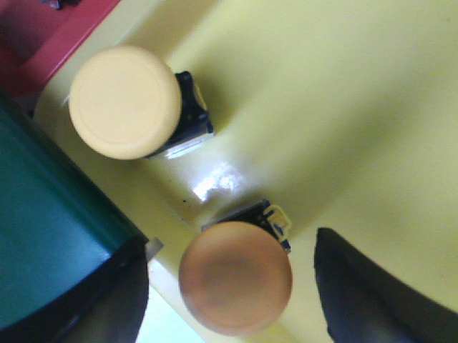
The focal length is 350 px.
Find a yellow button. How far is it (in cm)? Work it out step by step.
Location: (235, 277)
Edges: (219, 220), (265, 327)
Size in the image = sqrt((265 - 219)**2 + (327 - 220)**2) = 116 px
Actual size ~ 3.6 cm
Depth = focal length * actual size / size in the image = 350 * 3.6 / 116 = 10.9 cm
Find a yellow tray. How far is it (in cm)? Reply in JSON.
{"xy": [343, 107], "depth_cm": 18.7}
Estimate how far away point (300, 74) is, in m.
0.189
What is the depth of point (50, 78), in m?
0.172
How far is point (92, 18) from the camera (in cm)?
16.9
